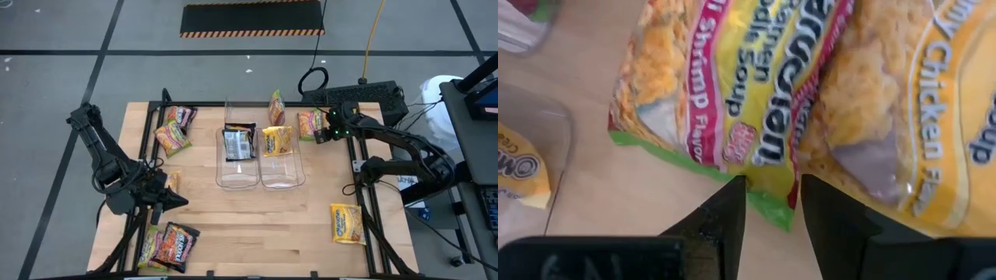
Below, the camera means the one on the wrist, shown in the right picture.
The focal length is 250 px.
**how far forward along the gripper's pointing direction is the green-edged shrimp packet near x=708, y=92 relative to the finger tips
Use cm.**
About 1.1cm

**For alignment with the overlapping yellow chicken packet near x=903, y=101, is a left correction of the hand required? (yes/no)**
No

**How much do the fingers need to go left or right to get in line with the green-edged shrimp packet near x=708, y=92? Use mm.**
27mm to the left

